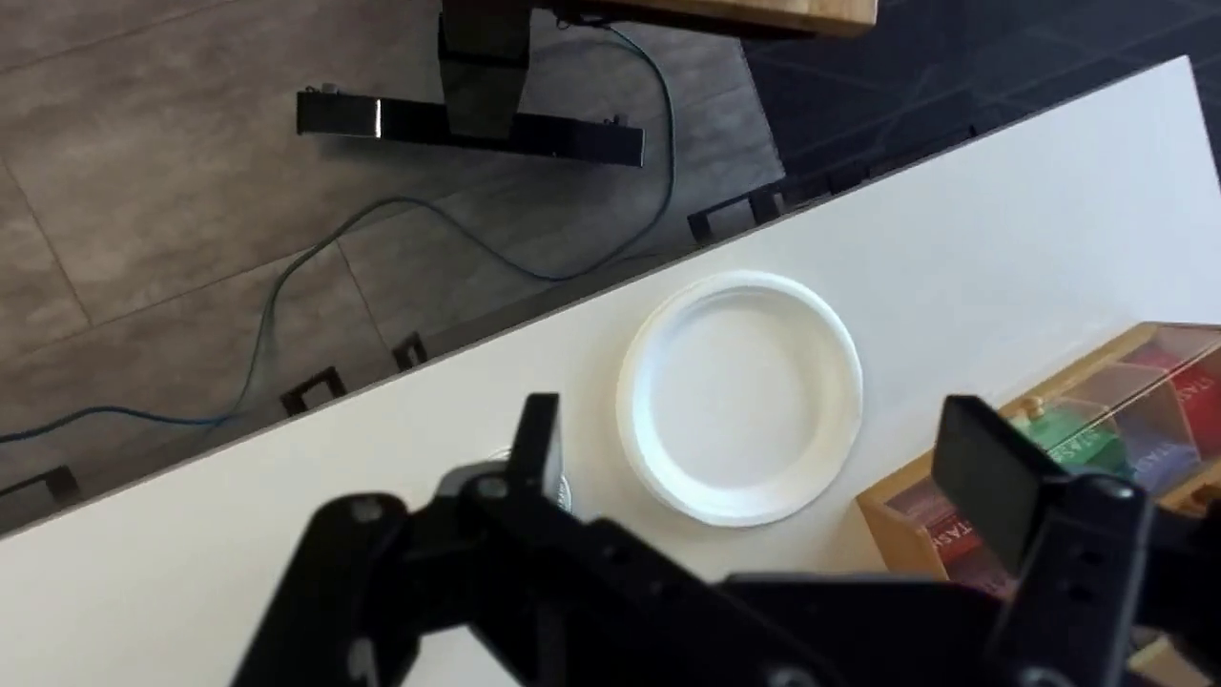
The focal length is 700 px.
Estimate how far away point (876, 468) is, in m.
0.667
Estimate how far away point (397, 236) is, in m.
1.426
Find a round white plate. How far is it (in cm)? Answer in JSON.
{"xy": [739, 375], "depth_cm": 62.0}
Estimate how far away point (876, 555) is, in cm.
66.6
